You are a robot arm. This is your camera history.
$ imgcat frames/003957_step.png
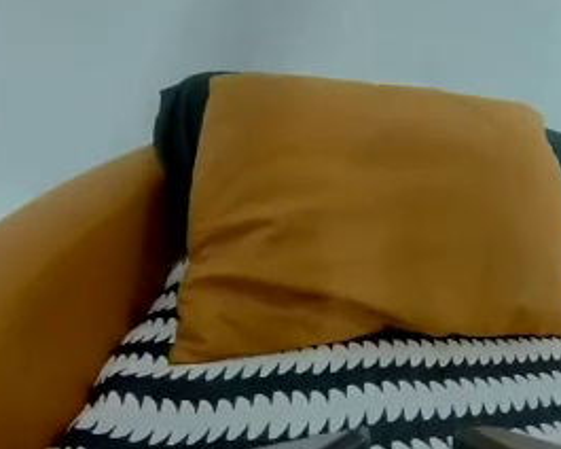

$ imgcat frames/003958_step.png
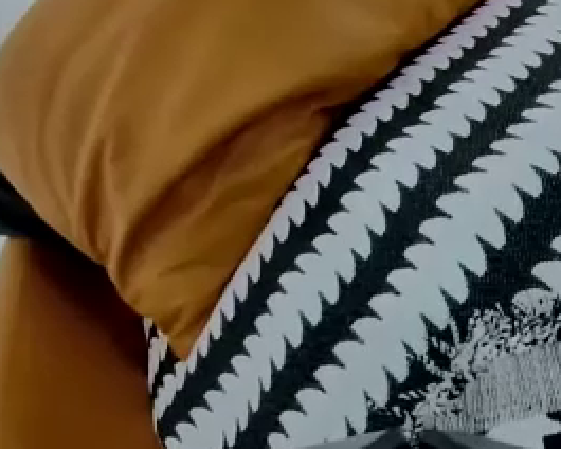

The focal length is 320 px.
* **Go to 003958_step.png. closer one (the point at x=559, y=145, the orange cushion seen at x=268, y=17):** The point at x=559, y=145.
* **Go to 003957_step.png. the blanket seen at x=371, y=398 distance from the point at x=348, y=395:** 0.023 m.
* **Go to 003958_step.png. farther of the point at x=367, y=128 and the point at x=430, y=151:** The point at x=367, y=128.
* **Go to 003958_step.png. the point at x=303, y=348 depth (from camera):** 0.187 m.
